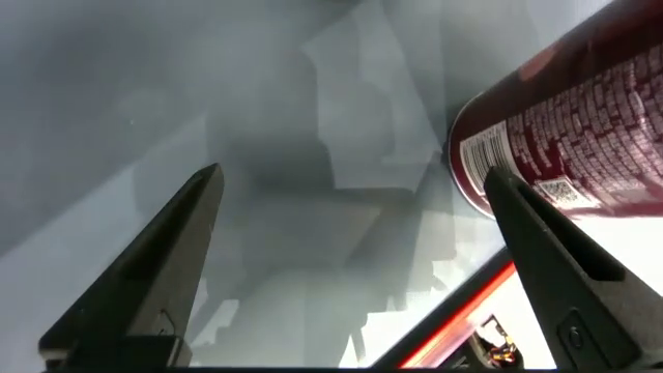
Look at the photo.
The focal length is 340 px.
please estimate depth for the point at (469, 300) The distance from the camera to the point at (469, 300) is 0.163 m.
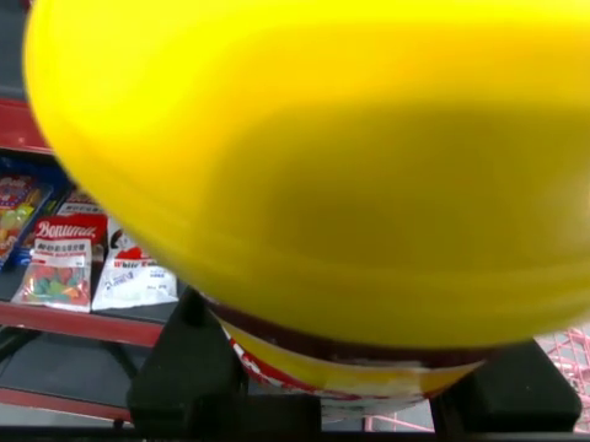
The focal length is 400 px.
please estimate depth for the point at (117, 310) The distance from the camera to the point at (117, 310) is 0.659 m.
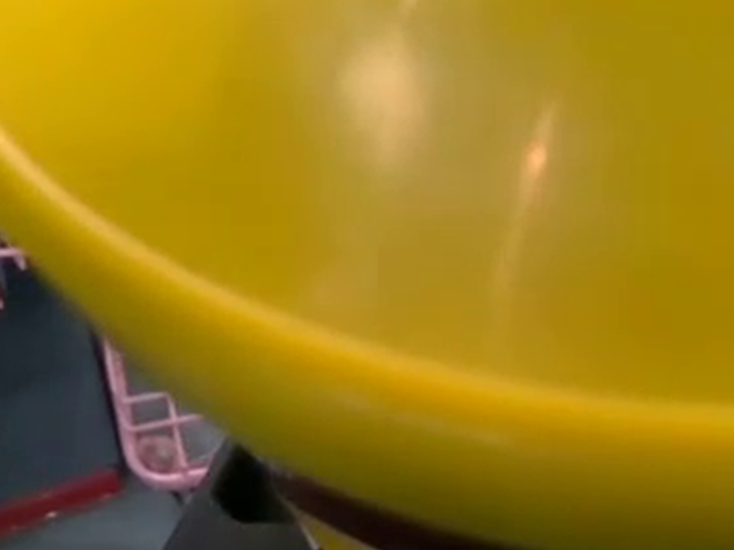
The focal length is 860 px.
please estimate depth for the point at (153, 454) The distance from the camera to the point at (153, 454) is 1.046 m.
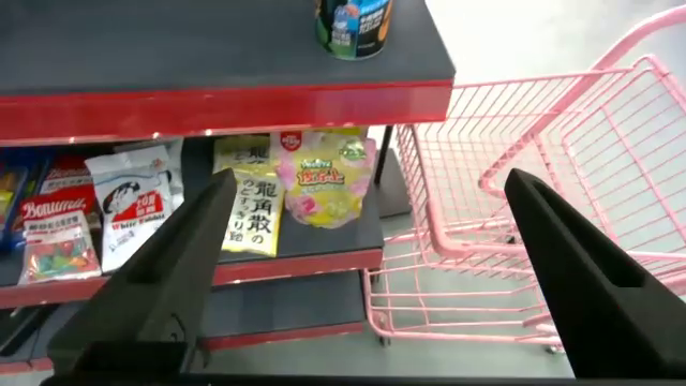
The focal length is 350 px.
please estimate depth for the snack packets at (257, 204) The distance from the camera to the snack packets at (257, 204) is 0.680 m.
